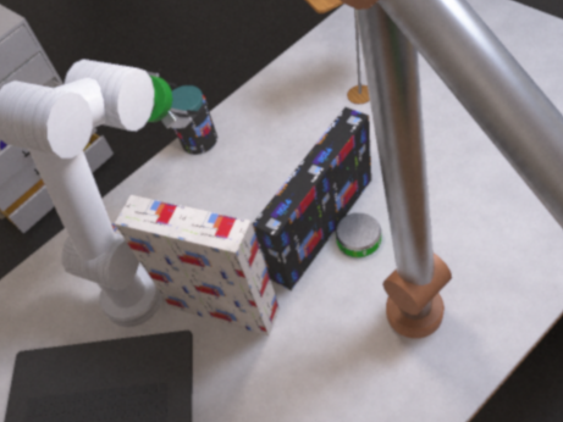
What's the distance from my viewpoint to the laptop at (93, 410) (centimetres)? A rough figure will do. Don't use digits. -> one hundred two centimetres
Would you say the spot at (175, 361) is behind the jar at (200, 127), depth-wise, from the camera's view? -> no
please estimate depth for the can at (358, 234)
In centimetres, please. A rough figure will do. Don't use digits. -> one hundred twelve centimetres
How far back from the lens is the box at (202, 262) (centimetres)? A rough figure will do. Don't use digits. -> ninety-one centimetres
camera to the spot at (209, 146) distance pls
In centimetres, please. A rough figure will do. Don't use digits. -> one hundred thirty-four centimetres
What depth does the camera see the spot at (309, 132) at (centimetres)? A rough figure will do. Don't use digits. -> one hundred thirty-four centimetres
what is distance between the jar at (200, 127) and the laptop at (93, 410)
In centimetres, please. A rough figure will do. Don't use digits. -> sixty-one centimetres
